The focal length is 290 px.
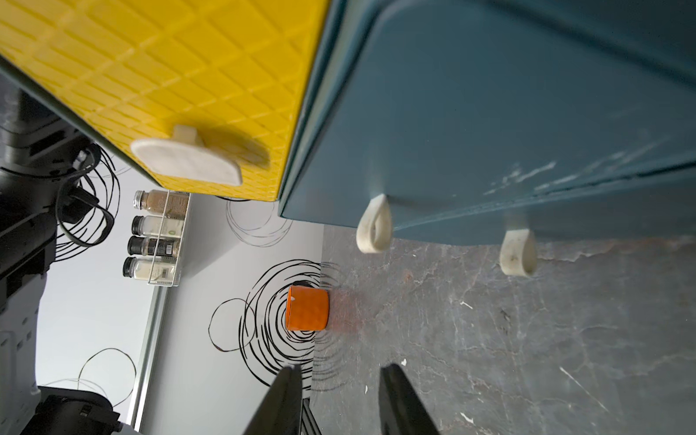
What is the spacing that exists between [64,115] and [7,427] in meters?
0.388

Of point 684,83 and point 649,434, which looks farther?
point 649,434

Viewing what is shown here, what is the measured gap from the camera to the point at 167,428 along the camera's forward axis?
2.263ft

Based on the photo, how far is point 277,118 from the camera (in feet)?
0.264

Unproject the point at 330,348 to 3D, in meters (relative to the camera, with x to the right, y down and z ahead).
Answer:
(-0.038, 0.247, 0.602)

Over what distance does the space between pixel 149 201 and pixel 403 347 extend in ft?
2.153

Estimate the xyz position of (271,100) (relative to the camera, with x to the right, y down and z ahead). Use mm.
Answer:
(-19, -27, 72)

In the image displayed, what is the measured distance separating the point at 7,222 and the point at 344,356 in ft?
1.445

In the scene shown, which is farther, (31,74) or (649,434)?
(649,434)

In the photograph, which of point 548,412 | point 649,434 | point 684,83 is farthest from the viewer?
point 548,412

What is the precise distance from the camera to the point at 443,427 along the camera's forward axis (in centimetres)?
24.2

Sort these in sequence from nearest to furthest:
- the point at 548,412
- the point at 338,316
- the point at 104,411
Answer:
1. the point at 548,412
2. the point at 104,411
3. the point at 338,316

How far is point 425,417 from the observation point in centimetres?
7.1

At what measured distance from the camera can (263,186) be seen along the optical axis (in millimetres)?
146

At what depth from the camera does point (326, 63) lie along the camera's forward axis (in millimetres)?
54

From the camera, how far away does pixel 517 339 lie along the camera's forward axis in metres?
0.187

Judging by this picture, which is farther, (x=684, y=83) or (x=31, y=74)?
(x=31, y=74)

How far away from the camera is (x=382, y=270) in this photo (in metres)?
0.395

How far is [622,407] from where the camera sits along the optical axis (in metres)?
0.133

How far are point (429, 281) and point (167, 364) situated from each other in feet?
2.380

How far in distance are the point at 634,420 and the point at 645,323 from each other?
0.125 ft

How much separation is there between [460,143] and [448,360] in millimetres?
229

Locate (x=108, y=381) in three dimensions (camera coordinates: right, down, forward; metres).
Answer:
(-0.559, 0.356, 0.673)
